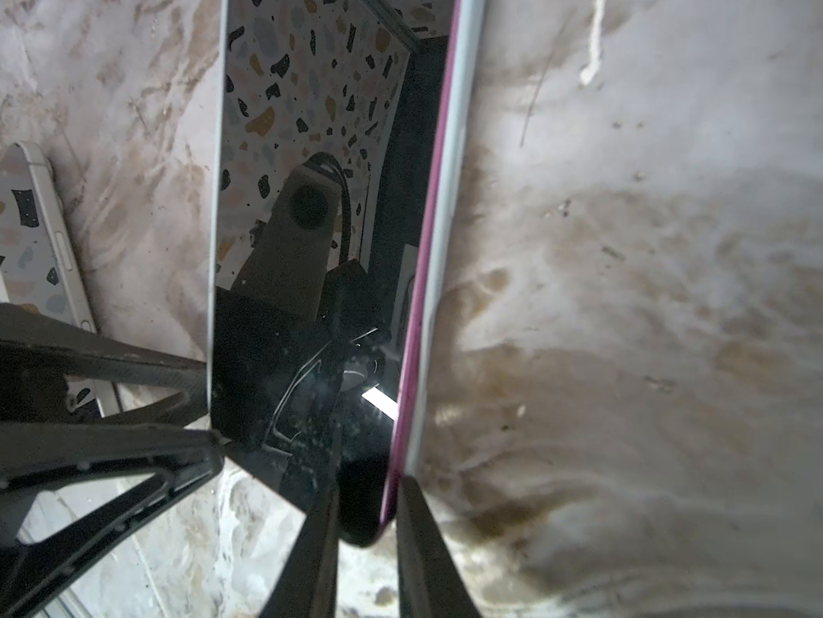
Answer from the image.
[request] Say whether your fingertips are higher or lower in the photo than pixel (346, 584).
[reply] higher
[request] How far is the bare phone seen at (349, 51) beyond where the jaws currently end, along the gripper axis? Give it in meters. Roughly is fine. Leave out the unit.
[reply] 0.05
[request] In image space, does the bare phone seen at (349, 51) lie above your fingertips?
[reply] yes
